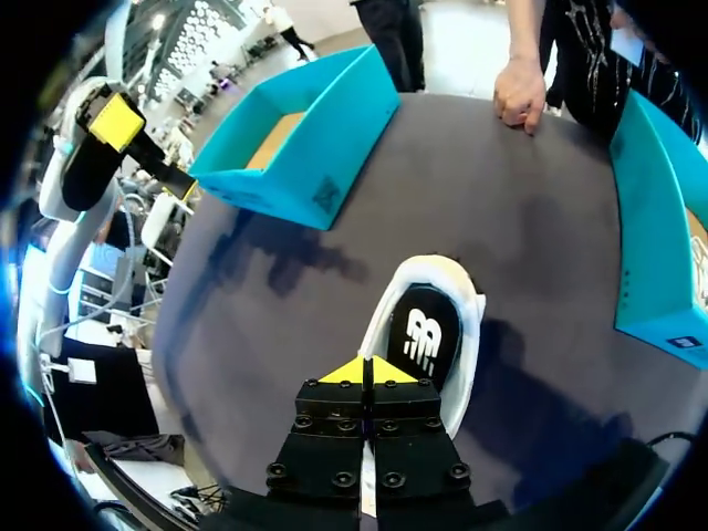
which nearer the dark insole at [423, 337] vs the spot at pixel [511, 169]: the dark insole at [423, 337]
the spot at pixel [419, 236] vs the spot at pixel [312, 222] nearer: the spot at pixel [419, 236]
the spot at pixel [372, 339] depth: 170 mm
depth at the spot at pixel [285, 145]: 212 mm
the spot at pixel [233, 343] distance to camera: 349 mm
